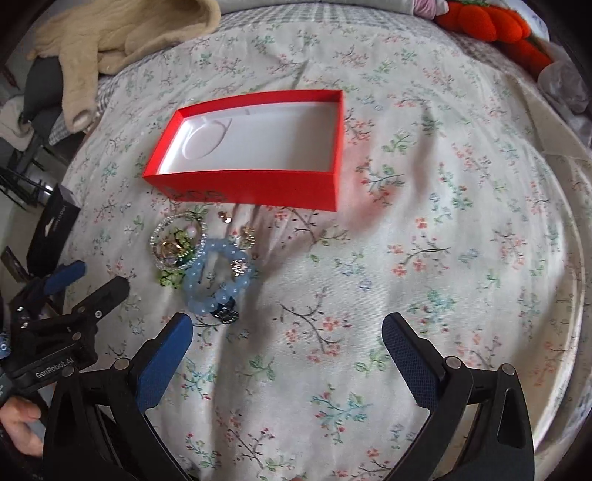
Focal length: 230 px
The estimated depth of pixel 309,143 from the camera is 16.2 cm.
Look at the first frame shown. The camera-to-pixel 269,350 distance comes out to 15.7 cm.
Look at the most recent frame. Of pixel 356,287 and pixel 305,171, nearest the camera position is pixel 305,171.
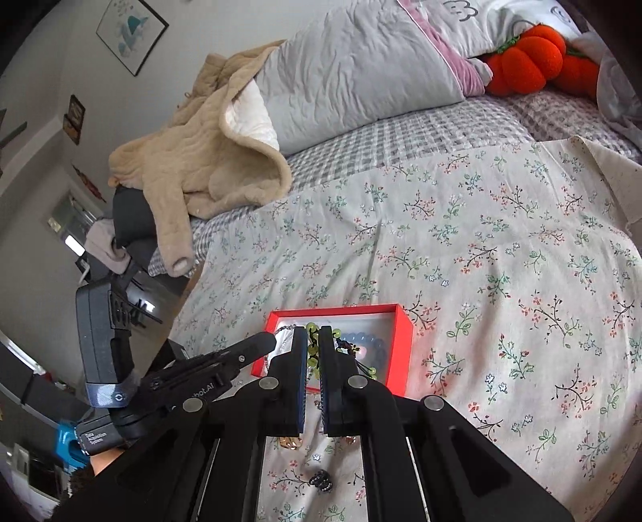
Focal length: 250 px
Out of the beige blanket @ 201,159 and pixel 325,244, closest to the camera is pixel 325,244.
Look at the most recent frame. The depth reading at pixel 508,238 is 24.3 cm.
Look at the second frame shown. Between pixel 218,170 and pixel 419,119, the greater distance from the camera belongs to pixel 218,170.
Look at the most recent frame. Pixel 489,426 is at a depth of 14.8 cm.
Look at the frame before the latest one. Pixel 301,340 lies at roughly 15.8 cm from the camera.
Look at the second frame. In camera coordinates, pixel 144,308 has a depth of 222.4 cm.
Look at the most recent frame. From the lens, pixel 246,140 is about 58.2 cm away.
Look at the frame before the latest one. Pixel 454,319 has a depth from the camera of 14.5 cm.
